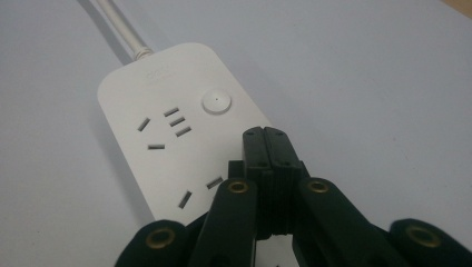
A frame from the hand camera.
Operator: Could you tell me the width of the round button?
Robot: Approx. 1.5 cm.
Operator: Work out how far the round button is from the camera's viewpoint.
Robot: Approx. 12.2 cm.
